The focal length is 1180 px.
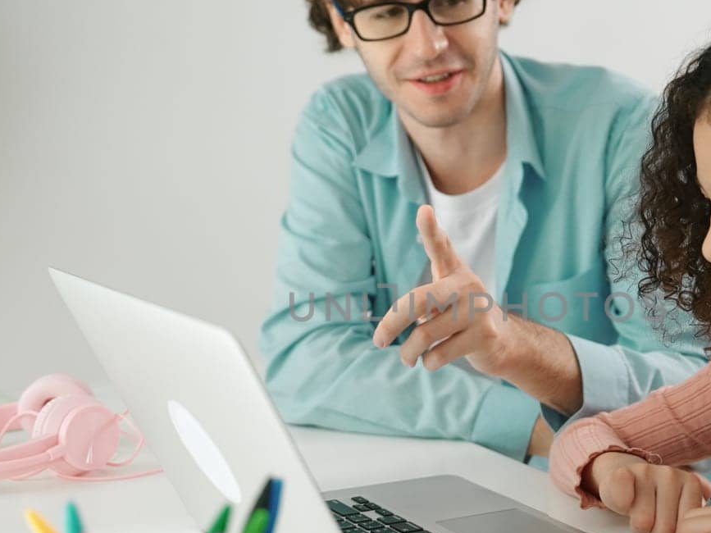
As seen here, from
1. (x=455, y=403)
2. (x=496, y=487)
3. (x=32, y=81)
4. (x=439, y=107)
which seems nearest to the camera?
(x=496, y=487)

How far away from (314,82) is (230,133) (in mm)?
205

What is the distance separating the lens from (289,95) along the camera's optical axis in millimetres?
2460

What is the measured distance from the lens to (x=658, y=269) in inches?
45.1

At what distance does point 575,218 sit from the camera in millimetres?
1636

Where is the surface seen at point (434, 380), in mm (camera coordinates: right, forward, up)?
(91, 1364, -132)

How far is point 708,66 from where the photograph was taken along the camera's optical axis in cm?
95

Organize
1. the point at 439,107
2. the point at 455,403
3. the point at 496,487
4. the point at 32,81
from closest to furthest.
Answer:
the point at 496,487 → the point at 455,403 → the point at 439,107 → the point at 32,81

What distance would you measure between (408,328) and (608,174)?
353 millimetres

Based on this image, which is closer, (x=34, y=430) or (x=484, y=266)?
(x=34, y=430)

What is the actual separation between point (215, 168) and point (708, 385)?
1522 mm

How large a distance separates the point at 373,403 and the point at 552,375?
8.2 inches

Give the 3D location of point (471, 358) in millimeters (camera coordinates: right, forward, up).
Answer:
(123, 1247, -98)

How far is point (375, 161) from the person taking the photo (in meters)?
1.68

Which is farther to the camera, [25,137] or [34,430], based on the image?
[25,137]

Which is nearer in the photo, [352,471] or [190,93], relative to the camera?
[352,471]

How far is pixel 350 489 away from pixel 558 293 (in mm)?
620

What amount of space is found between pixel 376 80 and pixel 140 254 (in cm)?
90

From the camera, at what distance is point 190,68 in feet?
7.76

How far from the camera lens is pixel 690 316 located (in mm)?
1372

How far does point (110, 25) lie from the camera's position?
7.54 feet

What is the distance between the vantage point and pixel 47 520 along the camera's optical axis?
107 centimetres

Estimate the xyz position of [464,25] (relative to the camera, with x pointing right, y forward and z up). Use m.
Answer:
(0.15, 1.59, 0.32)
